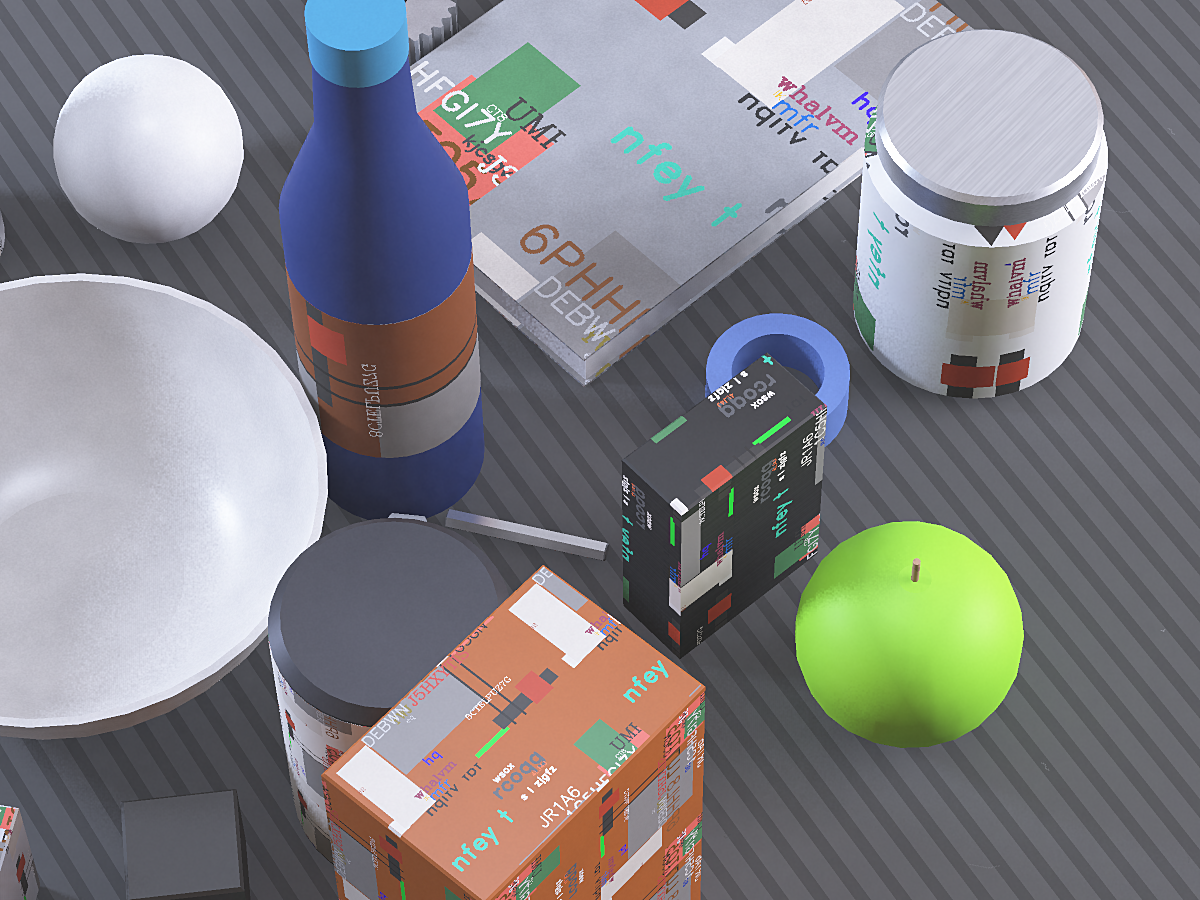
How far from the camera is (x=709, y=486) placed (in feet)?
3.97

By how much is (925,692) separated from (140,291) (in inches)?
11.80

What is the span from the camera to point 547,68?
140.0cm

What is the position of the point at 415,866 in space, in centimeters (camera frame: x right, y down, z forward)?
(-5.1, 11.5, 105.9)

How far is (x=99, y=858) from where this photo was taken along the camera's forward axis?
123.9 centimetres

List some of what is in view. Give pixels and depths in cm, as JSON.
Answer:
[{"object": "box", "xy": [722, 504], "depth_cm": 122.1}]

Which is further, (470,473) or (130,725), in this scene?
(470,473)

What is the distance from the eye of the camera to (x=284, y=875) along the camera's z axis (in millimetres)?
1234

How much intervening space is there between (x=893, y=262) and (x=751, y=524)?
0.353ft

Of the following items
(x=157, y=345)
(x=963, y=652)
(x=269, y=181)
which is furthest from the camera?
(x=269, y=181)

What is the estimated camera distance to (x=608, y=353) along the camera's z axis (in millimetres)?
1340

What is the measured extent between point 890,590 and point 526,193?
237mm

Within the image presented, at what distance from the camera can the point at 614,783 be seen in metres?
1.07

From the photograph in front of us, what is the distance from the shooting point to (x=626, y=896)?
1129mm

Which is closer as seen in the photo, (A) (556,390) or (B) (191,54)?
(A) (556,390)

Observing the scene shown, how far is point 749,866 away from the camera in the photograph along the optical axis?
1234 mm

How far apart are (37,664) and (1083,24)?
459mm

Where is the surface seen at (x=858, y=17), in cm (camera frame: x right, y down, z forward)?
(9.5, -15.9, 141.2)
